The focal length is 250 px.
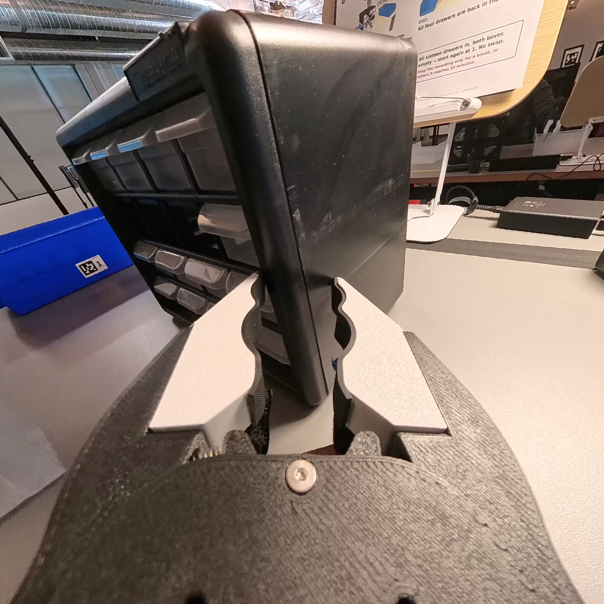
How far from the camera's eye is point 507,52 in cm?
31.8

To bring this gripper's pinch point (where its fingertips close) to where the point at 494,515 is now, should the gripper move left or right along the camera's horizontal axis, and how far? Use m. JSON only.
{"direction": "right", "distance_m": 0.039}

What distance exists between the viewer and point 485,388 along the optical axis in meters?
0.188

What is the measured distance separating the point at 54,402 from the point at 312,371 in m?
0.275

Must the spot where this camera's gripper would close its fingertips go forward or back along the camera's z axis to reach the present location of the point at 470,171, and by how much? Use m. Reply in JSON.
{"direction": "forward", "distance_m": 1.183}

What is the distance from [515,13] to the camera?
30.3cm

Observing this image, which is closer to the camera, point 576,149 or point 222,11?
point 222,11

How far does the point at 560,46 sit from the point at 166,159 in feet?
22.201

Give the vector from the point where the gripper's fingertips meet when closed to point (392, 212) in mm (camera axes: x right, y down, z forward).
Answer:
(73, -55, 46)

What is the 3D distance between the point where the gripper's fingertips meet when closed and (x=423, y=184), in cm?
160.3

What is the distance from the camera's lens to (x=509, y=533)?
4.7 centimetres

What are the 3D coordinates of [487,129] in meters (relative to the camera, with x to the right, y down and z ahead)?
(0.983, -0.915, 1.343)

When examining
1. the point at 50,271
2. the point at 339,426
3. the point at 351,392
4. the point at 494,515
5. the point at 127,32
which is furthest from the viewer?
the point at 127,32

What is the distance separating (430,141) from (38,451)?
9.130 feet

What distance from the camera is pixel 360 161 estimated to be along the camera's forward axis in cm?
14.5

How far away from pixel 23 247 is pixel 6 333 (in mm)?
135

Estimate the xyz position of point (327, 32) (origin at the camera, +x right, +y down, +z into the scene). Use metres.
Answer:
(0.011, -0.113, 0.106)

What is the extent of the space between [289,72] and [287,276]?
0.080 metres

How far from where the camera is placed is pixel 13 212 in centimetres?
497.5

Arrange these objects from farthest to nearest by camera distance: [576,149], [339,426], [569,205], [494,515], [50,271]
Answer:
[576,149], [50,271], [569,205], [339,426], [494,515]

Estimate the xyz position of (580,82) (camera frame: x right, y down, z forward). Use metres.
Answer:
(1.114, -0.876, 1.014)

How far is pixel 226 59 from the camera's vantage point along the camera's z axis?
0.081 metres

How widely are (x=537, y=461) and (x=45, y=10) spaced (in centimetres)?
630.9

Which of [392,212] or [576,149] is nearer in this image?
[392,212]

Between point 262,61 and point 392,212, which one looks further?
point 392,212

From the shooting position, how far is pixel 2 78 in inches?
179.46

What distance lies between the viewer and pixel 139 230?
269 mm
